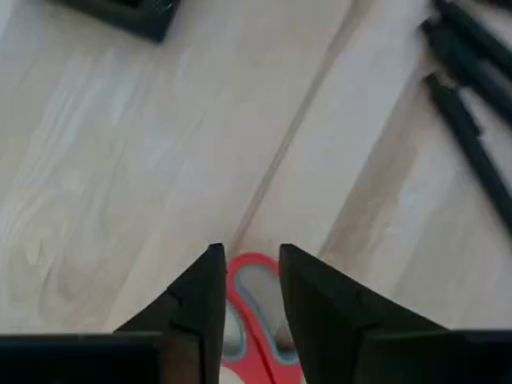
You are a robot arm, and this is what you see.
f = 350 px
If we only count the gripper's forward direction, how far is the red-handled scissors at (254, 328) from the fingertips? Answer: The red-handled scissors at (254, 328): 70 millimetres.
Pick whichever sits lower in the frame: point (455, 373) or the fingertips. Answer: In the frame, point (455, 373) appears lower than the fingertips.
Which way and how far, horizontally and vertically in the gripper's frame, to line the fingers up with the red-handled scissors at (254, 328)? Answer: Go 12 millimetres right and 89 millimetres down.
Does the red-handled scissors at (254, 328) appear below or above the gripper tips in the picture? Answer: In the picture, the red-handled scissors at (254, 328) is below the gripper tips.
